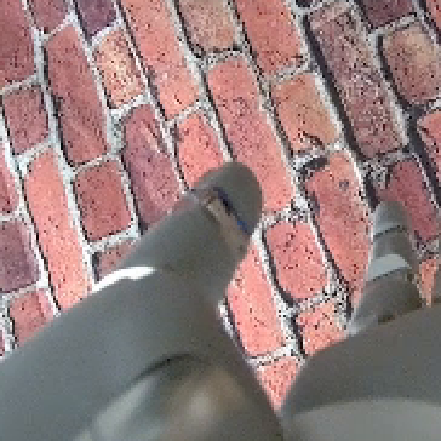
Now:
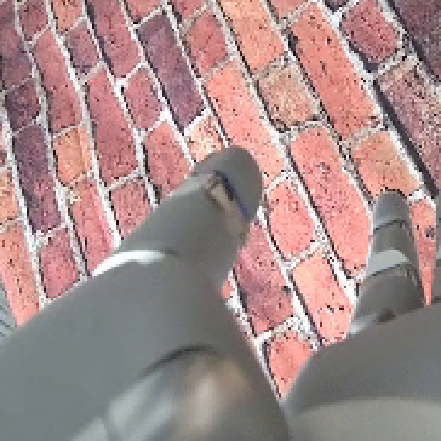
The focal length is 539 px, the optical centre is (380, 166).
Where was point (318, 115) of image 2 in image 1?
[240, 45]
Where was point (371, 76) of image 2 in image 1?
[302, 11]
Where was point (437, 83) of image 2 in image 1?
[369, 30]
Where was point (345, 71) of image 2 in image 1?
[274, 2]
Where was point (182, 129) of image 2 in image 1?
[89, 37]
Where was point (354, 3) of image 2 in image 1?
out of view
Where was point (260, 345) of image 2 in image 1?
hidden
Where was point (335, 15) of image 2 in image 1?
out of view
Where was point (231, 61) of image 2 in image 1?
out of view
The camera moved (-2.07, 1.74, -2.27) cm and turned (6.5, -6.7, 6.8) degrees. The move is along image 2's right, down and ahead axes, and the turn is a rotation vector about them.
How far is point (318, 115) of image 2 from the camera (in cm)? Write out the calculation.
Same point in image 1: (240, 45)
Lens distortion: small, but non-square pixels can throw off triangulation
Estimated depth ≈ 69.5 cm
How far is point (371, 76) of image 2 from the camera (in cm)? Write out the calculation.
Same point in image 1: (302, 11)
Lens distortion: small, but non-square pixels can throw off triangulation
Estimated depth ≈ 68.5 cm
